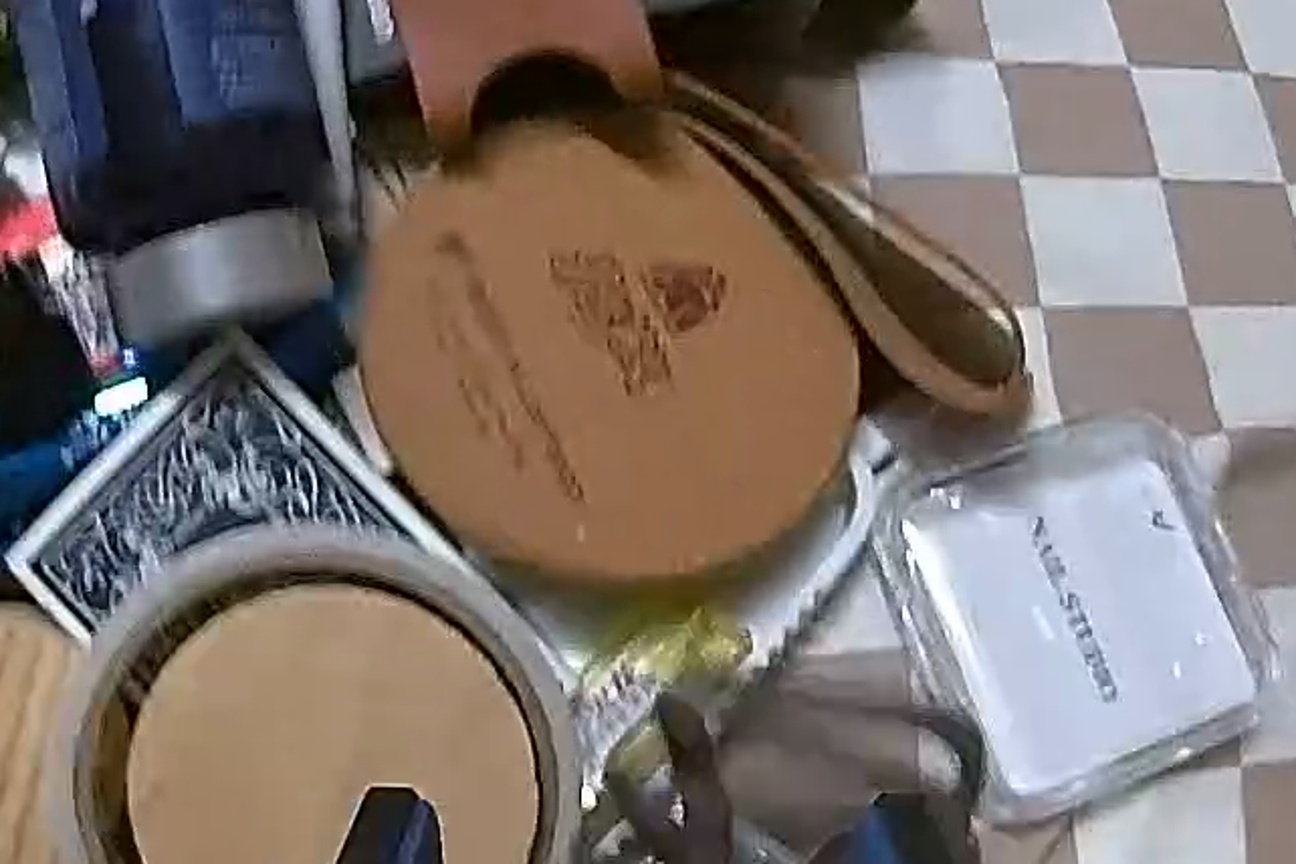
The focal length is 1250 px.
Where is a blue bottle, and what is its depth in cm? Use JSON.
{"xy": [164, 29], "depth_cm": 17.8}
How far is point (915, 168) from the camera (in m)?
0.285
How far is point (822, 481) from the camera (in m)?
0.233
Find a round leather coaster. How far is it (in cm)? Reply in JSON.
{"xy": [618, 374], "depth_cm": 22.6}
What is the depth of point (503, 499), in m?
0.215
